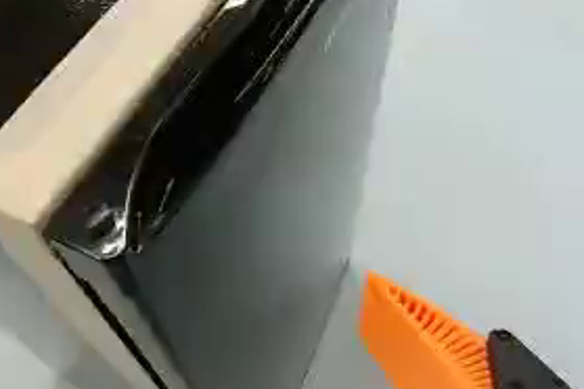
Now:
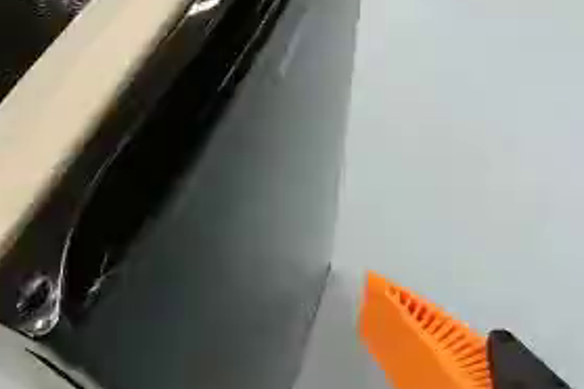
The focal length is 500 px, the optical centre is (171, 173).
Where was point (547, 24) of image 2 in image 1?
[583, 31]
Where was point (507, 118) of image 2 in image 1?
[537, 123]
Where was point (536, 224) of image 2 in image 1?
[561, 231]
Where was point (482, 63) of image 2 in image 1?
[514, 68]
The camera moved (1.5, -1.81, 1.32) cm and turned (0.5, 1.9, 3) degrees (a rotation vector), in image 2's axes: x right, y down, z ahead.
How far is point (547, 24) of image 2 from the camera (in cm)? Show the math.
In image 1: (583, 31)
Lens distortion: small
Corrected for the turn = (583, 31) rotated by (-0.5, -1.9, -3) degrees = (547, 19)
Parallax in y = 19 - 24 = -5 px, too small to triangulate
Depth by eye: about 127.5 cm
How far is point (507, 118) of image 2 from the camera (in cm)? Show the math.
In image 1: (537, 123)
Lens distortion: small
Corrected for the turn = (537, 123) rotated by (-0.5, -1.9, -3) degrees = (509, 110)
Parallax in y = 110 - 118 = -8 px, too small to triangulate
Depth by eye: about 111.9 cm
